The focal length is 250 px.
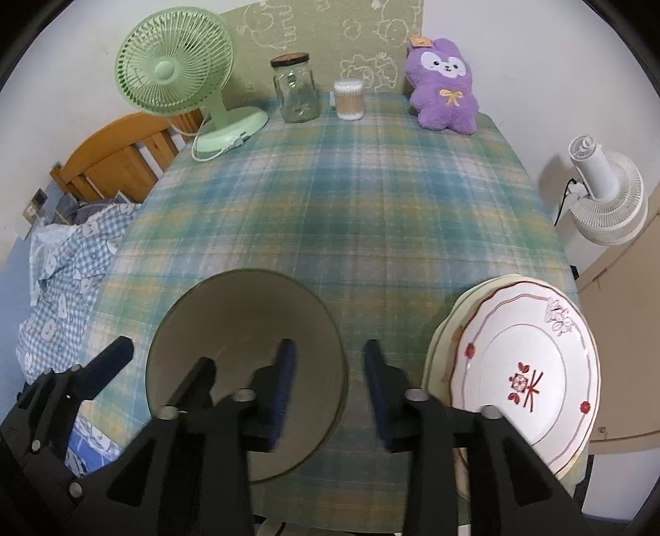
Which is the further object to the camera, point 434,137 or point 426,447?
point 434,137

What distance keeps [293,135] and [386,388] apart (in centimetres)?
45.4

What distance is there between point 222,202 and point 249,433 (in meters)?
0.345

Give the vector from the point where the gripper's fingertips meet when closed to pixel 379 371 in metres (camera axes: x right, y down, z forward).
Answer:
(0.019, -0.002, -0.037)

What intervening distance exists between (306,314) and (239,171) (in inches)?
13.16

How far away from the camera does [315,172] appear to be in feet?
1.131

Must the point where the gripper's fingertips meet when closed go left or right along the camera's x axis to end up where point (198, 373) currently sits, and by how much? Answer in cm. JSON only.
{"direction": "left", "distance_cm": 6.2}

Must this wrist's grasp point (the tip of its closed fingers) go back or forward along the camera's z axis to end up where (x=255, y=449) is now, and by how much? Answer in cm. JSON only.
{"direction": "back", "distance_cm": 6.5}

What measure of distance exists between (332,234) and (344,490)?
264mm

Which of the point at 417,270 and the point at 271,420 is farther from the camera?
the point at 417,270

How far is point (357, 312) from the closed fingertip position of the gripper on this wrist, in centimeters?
11.4

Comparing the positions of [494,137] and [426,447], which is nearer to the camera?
[426,447]

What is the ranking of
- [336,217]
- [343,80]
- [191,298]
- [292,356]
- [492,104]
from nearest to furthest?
[292,356] → [191,298] → [336,217] → [343,80] → [492,104]

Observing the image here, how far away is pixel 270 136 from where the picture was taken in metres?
0.415

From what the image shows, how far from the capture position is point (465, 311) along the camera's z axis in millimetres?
184

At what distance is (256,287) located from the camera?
0.146m

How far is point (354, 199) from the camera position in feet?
1.014

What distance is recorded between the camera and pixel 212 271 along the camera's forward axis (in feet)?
0.922

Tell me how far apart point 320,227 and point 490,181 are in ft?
0.897

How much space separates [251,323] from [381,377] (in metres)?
0.092

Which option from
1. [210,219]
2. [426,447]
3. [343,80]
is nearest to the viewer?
[426,447]

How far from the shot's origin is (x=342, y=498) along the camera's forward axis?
6.27 inches

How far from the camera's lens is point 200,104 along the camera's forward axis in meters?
0.328

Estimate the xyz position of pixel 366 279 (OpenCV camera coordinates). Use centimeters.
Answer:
(3.9, -0.3, 25.5)

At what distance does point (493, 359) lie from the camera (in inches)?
6.86

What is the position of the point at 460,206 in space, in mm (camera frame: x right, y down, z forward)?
(173, -99, 289)

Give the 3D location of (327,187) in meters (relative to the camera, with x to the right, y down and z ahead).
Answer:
(-0.001, -0.127, 0.325)
